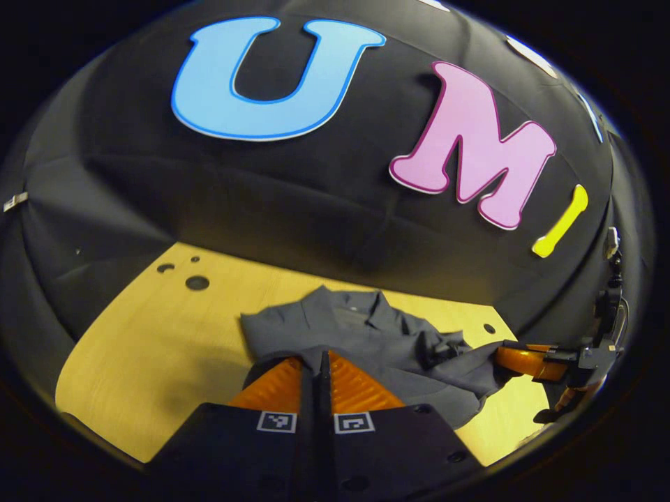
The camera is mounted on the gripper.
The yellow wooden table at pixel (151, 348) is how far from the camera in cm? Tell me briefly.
Estimated at 22.5 centimetres.
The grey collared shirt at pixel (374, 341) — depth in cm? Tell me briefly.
Close to 40.2 centimetres.
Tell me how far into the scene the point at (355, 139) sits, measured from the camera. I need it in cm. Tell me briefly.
The point at (355, 139) sits about 30.1 centimetres away.
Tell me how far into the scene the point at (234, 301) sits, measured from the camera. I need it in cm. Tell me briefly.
The depth is 39.7 centimetres.
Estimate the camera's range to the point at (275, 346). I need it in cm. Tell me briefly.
Maybe 31.3 centimetres.
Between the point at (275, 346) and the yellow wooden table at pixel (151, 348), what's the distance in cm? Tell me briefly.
~21.0 centimetres
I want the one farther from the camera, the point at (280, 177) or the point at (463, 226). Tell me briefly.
My answer is the point at (463, 226).
